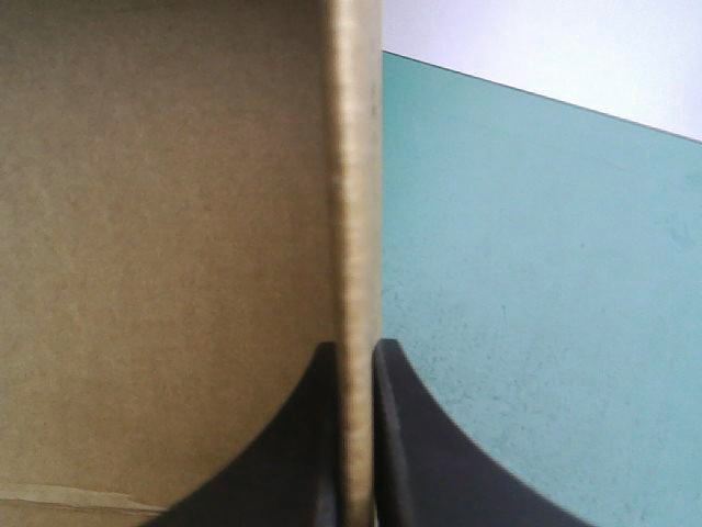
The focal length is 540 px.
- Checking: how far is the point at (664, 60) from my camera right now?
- 0.500 m
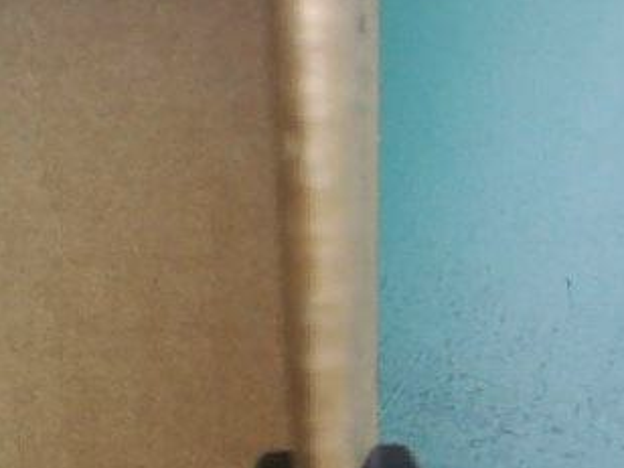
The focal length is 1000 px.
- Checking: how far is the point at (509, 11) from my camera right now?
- 0.531 m
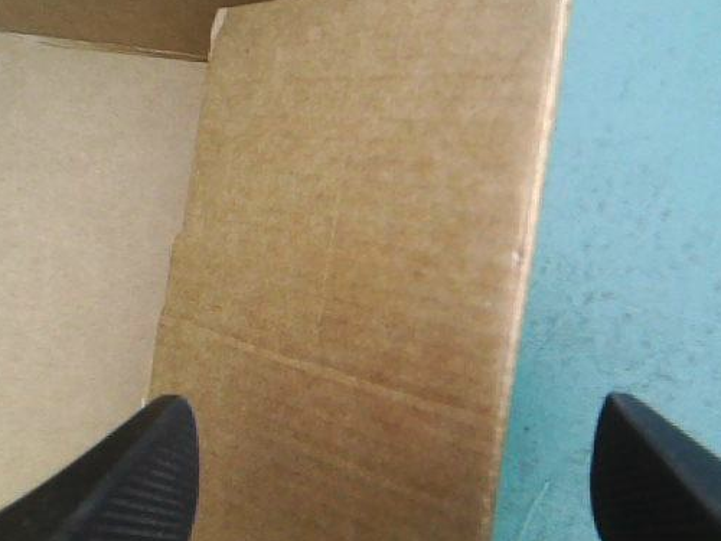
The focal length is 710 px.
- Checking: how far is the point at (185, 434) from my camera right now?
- 0.116 m
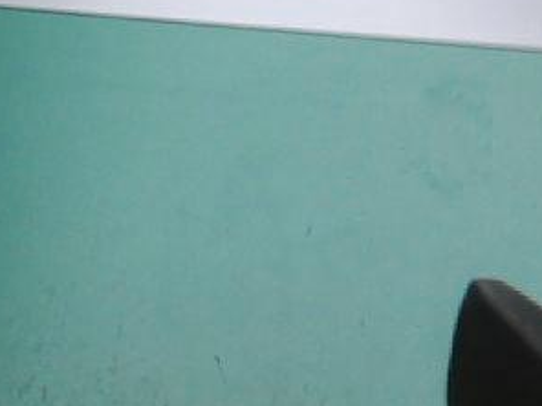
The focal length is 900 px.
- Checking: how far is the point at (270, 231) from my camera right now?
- 0.492 m
